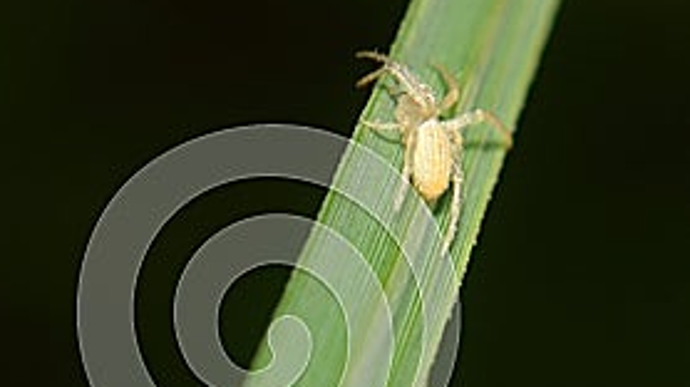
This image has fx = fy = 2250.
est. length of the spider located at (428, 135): 1.1 centimetres.
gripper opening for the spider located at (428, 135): 0.7 centimetres.
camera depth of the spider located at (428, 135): 12.2 centimetres.
